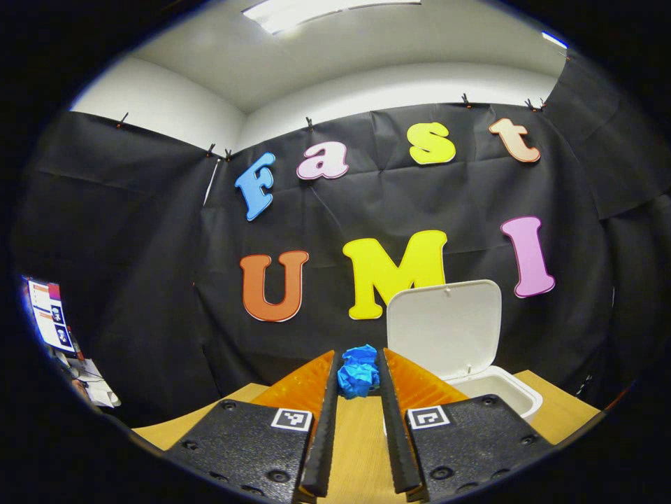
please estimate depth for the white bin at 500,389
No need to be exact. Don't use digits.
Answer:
eight inches
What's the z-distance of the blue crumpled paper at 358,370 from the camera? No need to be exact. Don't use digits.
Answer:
four inches
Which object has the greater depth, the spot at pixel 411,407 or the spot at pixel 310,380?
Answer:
the spot at pixel 310,380
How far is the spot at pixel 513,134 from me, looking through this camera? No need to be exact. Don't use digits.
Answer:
twenty-two inches
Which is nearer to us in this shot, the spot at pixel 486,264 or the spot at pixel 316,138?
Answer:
the spot at pixel 486,264
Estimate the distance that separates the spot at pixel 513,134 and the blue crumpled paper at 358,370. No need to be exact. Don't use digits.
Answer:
forty-one inches
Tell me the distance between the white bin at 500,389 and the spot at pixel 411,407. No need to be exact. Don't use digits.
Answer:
twelve inches
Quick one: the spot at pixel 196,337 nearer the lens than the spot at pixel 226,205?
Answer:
yes
